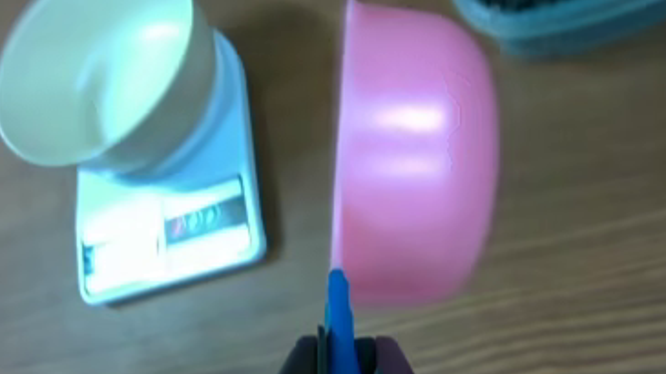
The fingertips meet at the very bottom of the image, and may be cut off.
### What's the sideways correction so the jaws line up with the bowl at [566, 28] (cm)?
Maybe 12.1 centimeters to the right.

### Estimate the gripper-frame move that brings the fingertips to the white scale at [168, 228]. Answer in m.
Go 0.132 meters to the left, 0.160 meters down and 0.292 meters forward.

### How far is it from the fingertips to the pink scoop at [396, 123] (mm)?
43 millimeters.

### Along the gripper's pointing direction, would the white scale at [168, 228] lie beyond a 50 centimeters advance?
nope

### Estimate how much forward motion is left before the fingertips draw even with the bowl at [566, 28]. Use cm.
About 25.8 centimeters along the axis.

